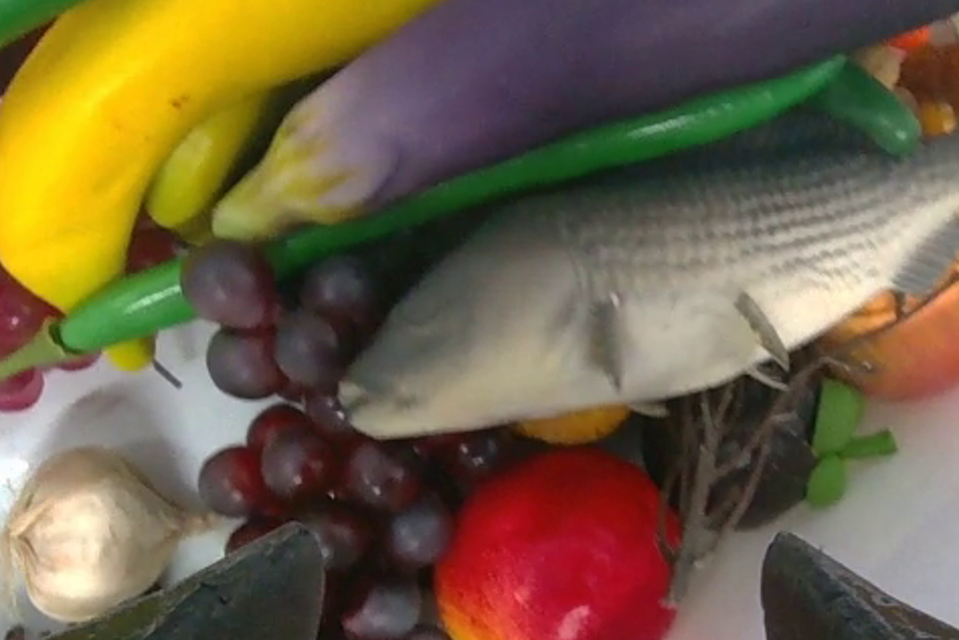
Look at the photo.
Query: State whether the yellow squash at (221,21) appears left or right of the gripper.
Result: The yellow squash at (221,21)? left.
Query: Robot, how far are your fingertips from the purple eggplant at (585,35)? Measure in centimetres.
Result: 10.6 cm in a straight line.
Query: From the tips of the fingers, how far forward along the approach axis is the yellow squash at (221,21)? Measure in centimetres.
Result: 10.7 cm or so.
